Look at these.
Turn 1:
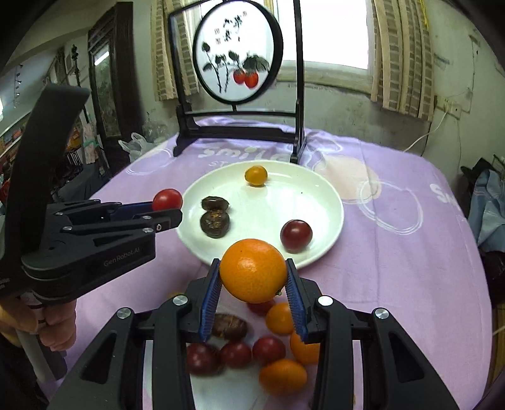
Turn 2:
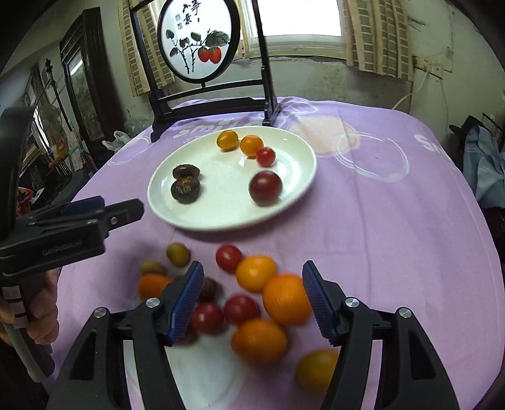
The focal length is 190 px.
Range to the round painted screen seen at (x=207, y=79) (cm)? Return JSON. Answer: {"result_cm": 38.5}
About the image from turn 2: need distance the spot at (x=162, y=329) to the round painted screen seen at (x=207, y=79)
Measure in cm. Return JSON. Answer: {"result_cm": 50.4}
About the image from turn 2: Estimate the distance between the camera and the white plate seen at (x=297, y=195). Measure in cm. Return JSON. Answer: {"result_cm": 20.7}
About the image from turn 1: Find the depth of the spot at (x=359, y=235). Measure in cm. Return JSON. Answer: {"result_cm": 26.3}
